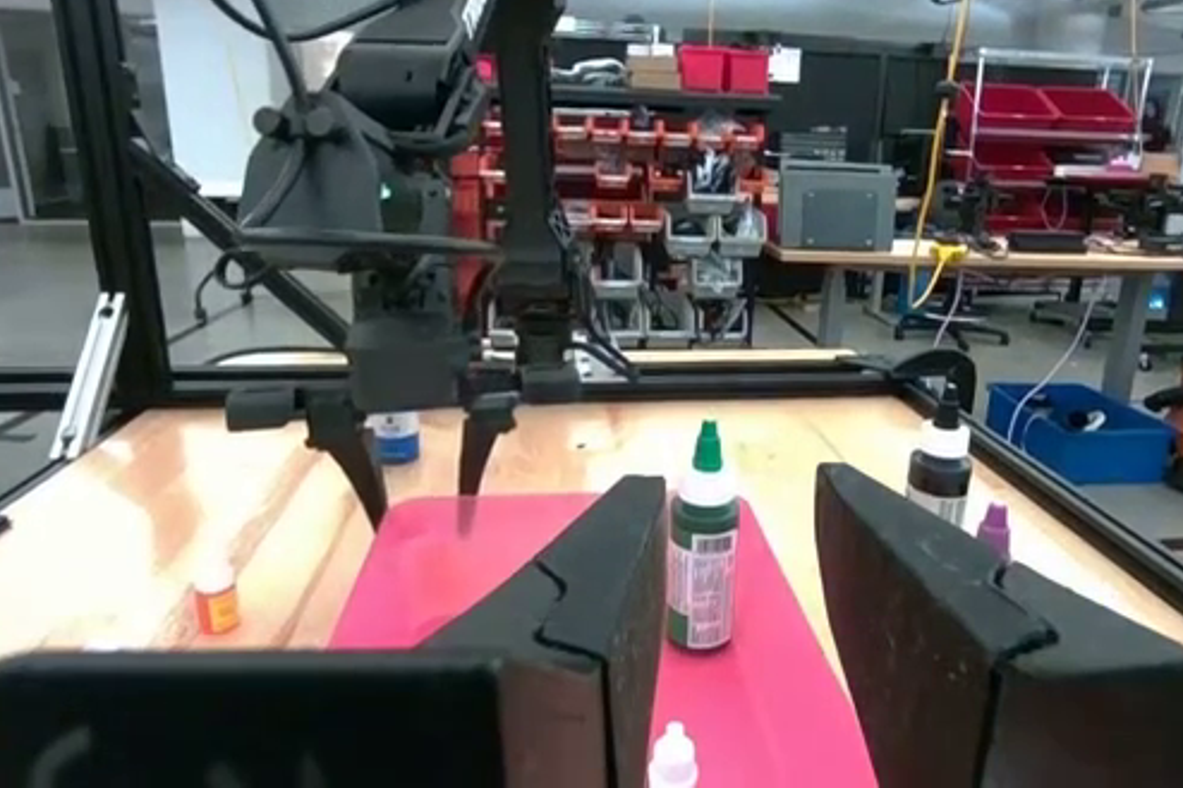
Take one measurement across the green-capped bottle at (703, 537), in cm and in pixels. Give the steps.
Real size ≈ 11.6 cm
Opposite edges: (697, 650), (711, 421)
Size in pixels = √((711 − 697)² + (650 − 421)²) = 229 px
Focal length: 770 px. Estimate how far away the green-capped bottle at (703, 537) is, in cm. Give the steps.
Depth = focal length × real size / size in pixels = 770 × 11.6 / 229 = 39.0 cm
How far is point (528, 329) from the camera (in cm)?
72.4
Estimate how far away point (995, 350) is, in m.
3.633
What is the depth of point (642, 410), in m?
0.734
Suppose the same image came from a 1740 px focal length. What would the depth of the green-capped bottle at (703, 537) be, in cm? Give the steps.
Depth = focal length × real size / size in pixels = 1740 × 11.6 / 229 = 88.1 cm
